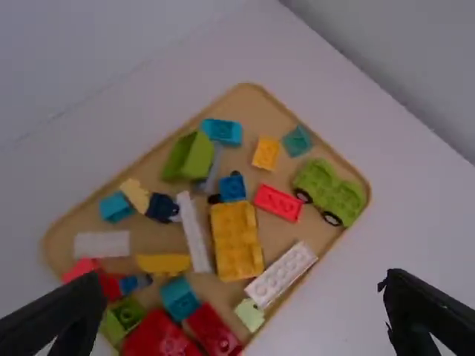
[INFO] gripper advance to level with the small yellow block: 12.2 in
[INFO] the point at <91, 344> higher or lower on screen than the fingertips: Lower
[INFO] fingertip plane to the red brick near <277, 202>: 10.7 in
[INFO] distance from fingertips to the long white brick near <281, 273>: 11.1 in
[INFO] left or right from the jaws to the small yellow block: Right
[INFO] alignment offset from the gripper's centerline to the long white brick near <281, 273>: Right by 1.8 in; down by 7.5 in
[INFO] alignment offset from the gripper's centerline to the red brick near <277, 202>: Right by 1.8 in; down by 5.0 in
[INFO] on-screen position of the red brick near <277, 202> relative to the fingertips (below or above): Above
